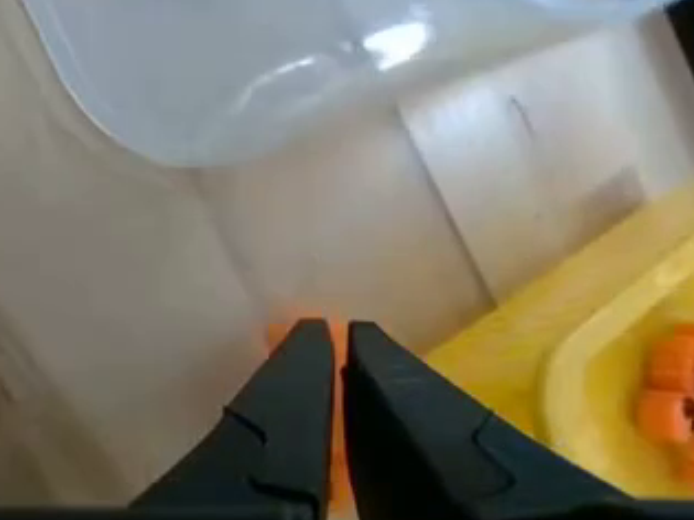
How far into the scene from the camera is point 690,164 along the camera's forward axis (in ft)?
0.76

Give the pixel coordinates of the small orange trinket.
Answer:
(340, 426)

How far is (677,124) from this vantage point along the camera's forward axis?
9.07 inches

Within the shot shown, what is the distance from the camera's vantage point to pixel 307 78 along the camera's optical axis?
145 mm

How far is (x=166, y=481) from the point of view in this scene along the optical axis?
0.06 meters

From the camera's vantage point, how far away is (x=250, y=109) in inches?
5.33

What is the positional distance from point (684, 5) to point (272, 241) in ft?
0.57

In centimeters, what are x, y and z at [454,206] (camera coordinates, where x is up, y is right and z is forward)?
(1.2, 2.4, 16.5)

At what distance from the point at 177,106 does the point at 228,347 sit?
0.144 ft

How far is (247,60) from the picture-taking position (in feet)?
0.45

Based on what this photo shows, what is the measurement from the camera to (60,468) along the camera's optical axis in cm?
10.5

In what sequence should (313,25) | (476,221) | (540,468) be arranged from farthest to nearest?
(476,221), (313,25), (540,468)

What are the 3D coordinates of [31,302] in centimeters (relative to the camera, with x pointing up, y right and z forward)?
(-0.7, -4.8, 10.6)

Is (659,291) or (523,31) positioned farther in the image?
(523,31)

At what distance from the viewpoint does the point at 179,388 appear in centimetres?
11.9

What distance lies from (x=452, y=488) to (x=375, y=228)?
9.1 cm

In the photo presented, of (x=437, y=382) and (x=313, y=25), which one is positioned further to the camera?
(x=313, y=25)
